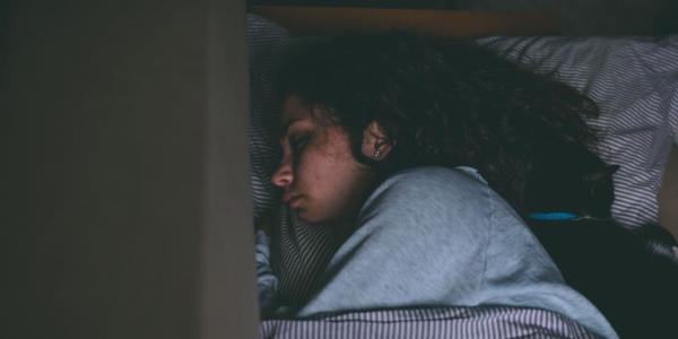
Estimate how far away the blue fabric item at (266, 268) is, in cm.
84.7
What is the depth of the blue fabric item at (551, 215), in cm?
85.0
